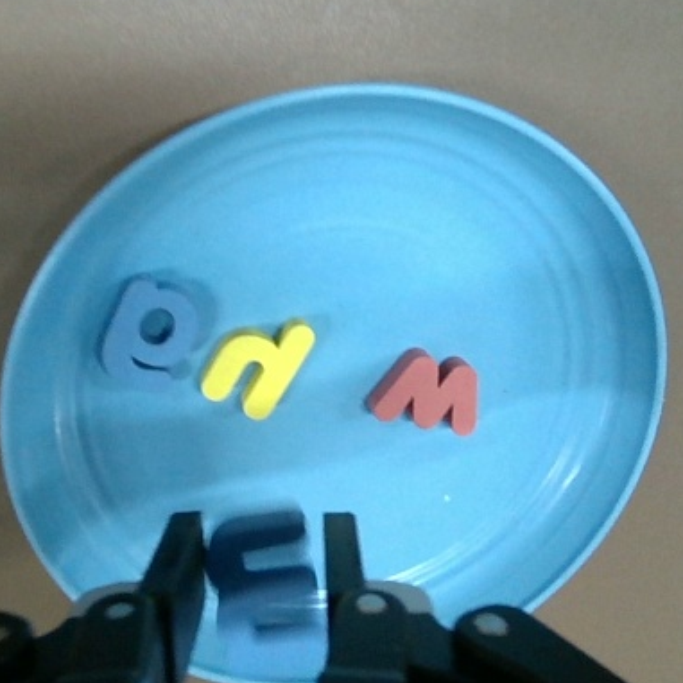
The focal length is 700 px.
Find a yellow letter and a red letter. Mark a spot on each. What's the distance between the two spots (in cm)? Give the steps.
Yellow letter: at (268, 373), depth ~ 20.6 cm
Red letter: at (427, 389), depth ~ 21.8 cm
Offset across the image ~ 5.0 cm
Depth offset = 21.8 - 20.6 = 1.2 cm
Total distance = sqrt(offset across the image**2 + depth offset**2) = sqrt(5.0**2 + 1.2**2) = 5.1 cm
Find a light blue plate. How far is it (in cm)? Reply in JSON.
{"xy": [501, 257], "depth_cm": 21.3}
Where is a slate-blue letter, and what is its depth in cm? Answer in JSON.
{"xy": [149, 327], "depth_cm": 20.1}
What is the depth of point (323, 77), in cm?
19.3
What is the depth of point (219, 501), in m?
0.22
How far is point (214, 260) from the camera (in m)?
0.20
